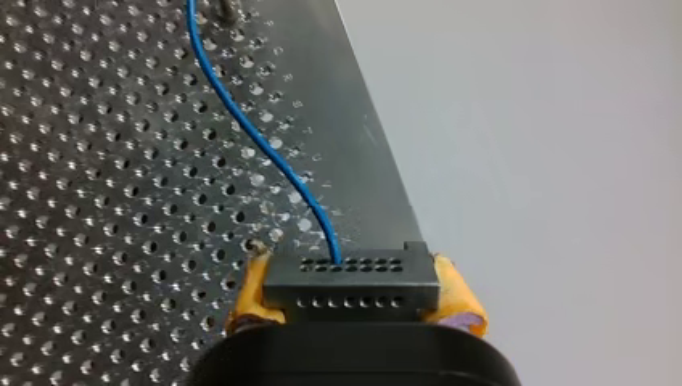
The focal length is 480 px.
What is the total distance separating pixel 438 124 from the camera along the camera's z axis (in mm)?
338

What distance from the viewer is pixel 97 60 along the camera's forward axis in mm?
331

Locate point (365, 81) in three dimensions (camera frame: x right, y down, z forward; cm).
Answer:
(1.6, -8.8, 33.8)

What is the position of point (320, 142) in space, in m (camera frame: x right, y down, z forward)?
(-0.015, -0.044, 0.330)

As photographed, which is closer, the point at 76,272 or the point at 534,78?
the point at 76,272

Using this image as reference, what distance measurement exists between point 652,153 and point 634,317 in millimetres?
116

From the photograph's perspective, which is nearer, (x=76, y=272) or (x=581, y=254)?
(x=76, y=272)

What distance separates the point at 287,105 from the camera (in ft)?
1.089

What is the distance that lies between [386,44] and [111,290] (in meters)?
0.249

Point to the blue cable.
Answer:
[250,131]

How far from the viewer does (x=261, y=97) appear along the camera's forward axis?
13.06 inches

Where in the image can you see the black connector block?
(349, 274)

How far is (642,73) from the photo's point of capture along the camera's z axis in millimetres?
347

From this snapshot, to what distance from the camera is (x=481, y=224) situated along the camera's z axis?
13.22 inches

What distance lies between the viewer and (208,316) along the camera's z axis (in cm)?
31.7

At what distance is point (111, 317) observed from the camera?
12.40 inches

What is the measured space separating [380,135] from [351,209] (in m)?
0.055

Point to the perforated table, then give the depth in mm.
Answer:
(98, 200), 323 mm

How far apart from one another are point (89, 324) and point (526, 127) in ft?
1.056
